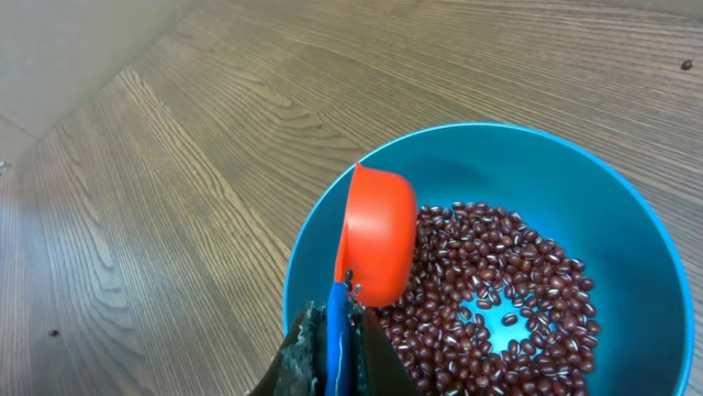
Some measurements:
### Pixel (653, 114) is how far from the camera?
Maybe 0.265 m.

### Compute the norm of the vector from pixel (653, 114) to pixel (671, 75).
That's roughly 0.041 m.

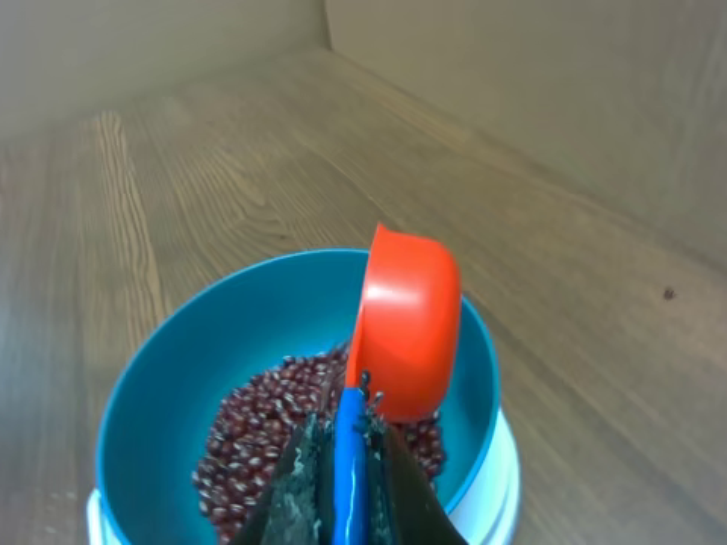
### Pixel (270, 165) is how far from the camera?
Maybe 0.588 m.

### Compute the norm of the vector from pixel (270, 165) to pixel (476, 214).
That's roughly 0.266 m.

